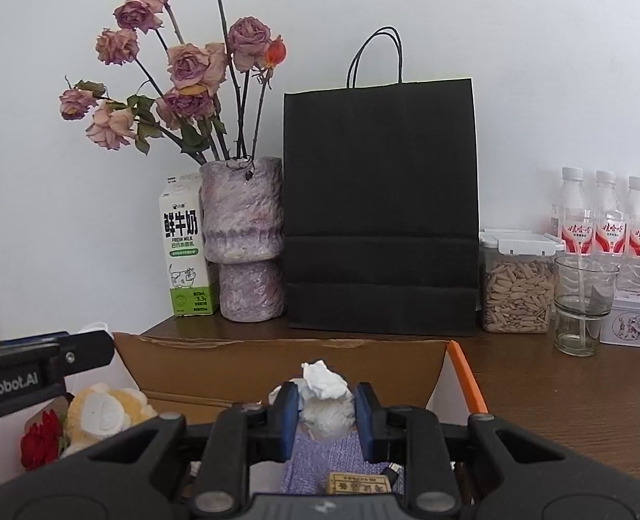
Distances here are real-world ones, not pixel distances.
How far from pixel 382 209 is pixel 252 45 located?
0.868ft

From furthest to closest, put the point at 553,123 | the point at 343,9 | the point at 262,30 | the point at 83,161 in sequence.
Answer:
the point at 83,161 > the point at 343,9 > the point at 553,123 > the point at 262,30

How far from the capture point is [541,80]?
1.492 ft

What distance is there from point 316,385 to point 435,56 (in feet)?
1.773

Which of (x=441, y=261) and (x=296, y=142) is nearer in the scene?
(x=441, y=261)

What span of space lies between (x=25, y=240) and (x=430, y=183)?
110.1cm

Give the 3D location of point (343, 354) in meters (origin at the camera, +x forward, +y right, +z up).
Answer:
(0.294, 0.019, -0.075)

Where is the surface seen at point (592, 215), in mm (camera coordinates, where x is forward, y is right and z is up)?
(437, 388, 75)

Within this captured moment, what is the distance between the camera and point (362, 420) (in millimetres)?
103

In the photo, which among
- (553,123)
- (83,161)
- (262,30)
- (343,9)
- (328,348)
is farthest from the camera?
(83,161)

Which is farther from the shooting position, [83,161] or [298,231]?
[83,161]

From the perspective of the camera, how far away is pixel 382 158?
45.8 cm

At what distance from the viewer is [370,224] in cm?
47.4

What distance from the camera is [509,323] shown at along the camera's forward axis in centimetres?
44.5

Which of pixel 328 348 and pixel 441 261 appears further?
pixel 441 261

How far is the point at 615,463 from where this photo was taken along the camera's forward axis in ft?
0.614

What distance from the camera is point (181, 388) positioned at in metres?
0.332

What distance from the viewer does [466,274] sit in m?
0.441

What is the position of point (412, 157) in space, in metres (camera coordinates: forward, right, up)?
(0.442, 0.112, 0.127)

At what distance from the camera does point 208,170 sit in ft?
1.687

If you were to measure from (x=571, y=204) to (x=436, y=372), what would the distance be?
35.4cm

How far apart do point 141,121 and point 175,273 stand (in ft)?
0.827

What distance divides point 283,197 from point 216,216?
0.334 feet
